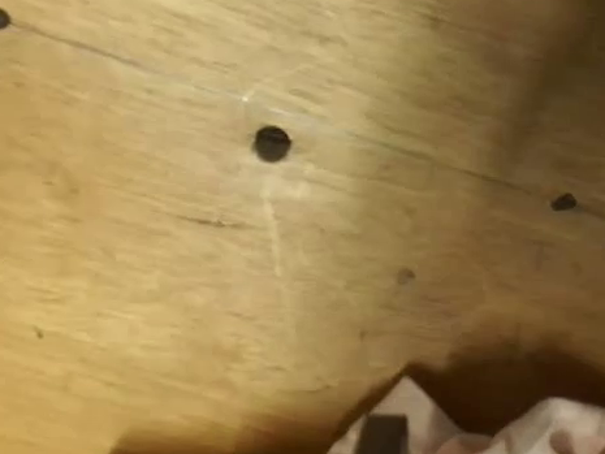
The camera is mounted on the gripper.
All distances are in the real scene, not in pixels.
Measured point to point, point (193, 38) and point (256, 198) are 0.042 meters apart.
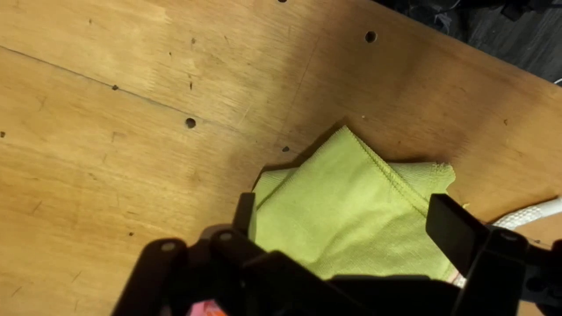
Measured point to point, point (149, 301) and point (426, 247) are 0.255 meters apart.
